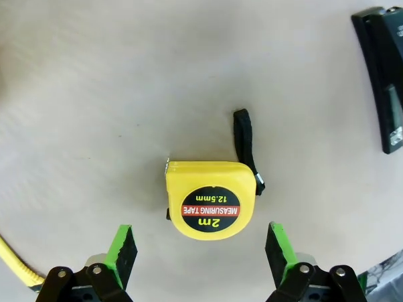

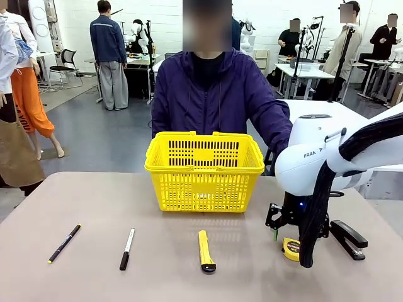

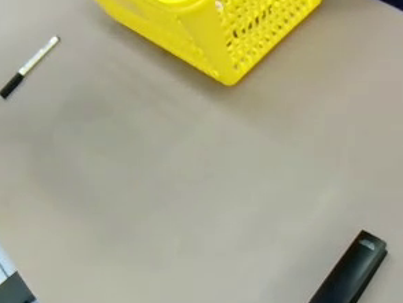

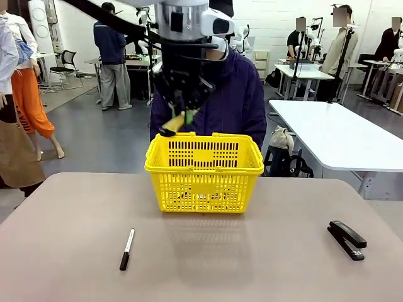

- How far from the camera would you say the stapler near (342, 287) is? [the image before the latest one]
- 16.7 inches
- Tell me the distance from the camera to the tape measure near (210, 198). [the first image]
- 5.8 inches
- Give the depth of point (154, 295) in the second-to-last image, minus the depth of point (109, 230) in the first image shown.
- 14.2 inches
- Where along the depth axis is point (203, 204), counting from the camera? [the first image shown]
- 5.9 inches
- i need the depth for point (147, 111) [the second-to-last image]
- 27.8 inches
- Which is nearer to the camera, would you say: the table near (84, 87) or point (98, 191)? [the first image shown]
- the table near (84, 87)
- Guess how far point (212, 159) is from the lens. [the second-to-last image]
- 24.3 inches
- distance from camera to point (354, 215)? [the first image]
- 7.4 inches
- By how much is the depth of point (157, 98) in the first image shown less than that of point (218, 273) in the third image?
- 15.3 inches
